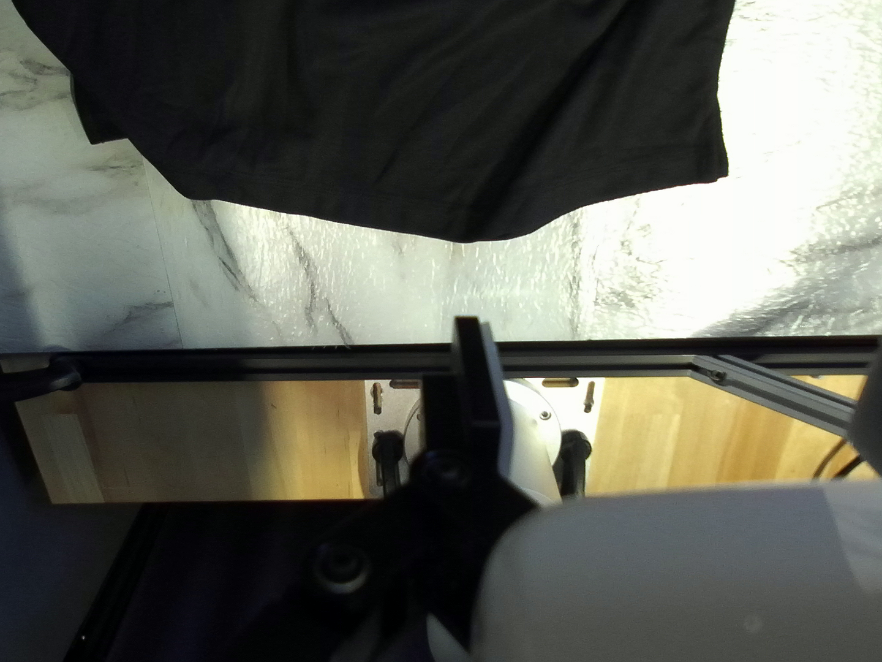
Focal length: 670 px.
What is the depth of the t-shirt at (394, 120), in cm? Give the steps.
True size: about 37.3 cm
Edge pixels: (111, 120), (719, 120)
Size in pixels = 719 - 111 = 608 px
Distance from the camera = focal length * true size / size in pixels = 670 * 37.3 / 608 = 41.1 cm
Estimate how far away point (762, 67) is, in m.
0.41
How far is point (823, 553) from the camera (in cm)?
7.4
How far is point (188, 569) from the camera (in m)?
0.82
